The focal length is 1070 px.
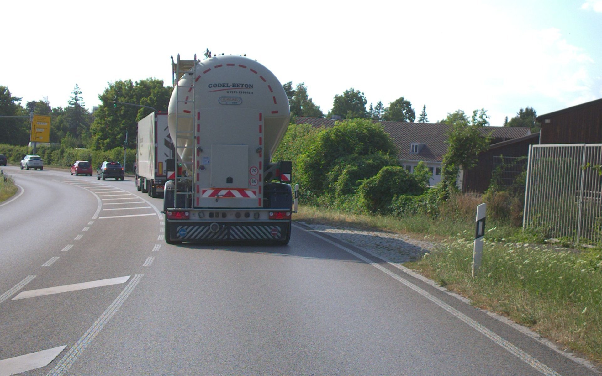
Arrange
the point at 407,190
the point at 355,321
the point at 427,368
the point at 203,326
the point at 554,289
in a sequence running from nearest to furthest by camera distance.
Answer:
the point at 427,368 → the point at 203,326 → the point at 355,321 → the point at 554,289 → the point at 407,190

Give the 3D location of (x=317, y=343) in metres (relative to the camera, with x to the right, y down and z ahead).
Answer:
(0.16, 1.41, 9.58)

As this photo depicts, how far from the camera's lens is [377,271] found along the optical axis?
16398 millimetres

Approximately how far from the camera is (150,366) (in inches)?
328

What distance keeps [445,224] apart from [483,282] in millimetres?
14471

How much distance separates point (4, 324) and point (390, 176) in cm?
2577

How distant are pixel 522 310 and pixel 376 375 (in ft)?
12.3

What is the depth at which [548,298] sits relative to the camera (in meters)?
12.2

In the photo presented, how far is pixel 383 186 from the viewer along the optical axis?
35.5 m

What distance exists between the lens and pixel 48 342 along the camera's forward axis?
945 centimetres

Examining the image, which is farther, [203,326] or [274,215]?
[274,215]

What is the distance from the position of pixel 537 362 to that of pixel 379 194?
88.8 feet

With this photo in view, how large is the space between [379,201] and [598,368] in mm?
27746

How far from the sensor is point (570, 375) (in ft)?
26.6

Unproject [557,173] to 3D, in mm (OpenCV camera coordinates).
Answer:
(7089, -305, 29413)

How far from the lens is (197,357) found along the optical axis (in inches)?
344

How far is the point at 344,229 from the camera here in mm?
27448

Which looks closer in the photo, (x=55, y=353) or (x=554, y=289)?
(x=55, y=353)

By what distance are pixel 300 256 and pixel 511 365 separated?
10602mm

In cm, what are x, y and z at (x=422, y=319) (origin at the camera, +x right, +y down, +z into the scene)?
(129, 140, 1121)

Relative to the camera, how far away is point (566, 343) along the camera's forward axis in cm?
951

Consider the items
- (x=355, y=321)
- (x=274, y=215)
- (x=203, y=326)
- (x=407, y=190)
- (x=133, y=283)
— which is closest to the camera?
(x=203, y=326)

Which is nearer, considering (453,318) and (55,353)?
(55,353)
